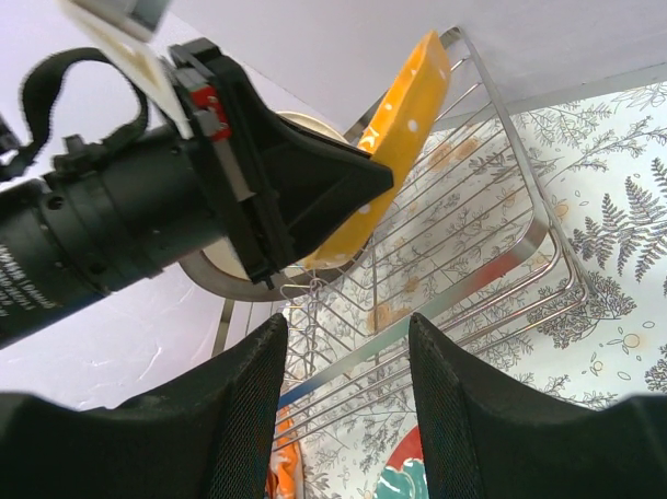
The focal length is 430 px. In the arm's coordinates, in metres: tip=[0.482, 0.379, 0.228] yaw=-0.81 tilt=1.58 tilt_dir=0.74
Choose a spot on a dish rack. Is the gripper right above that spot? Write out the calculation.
Dish rack: at (468, 251)
Where the gripper would land: (625, 447)
Error right in the image ≈ -0.064 m
Error up in the image ≈ 0.199 m
Image right, in the arm's axes = (cos(yaw), sin(yaw)) = (cos(-0.81), sin(-0.81)) = (0.689, -0.724)
Image up, in the arm's axes = (-sin(yaw), cos(yaw)) = (0.724, 0.689)
Move = error right * image right + error up * image up = -0.064 * (0.689, -0.724) + 0.199 * (0.724, 0.689) = (0.100, 0.183) m
Goal = tip + move = (0.482, 0.379) + (0.100, 0.183) = (0.582, 0.562) m
Length of the move = sqrt(0.100^2 + 0.183^2) = 0.209 m
Lined up (within 0.02 m)? 0.209 >= 0.02, so no
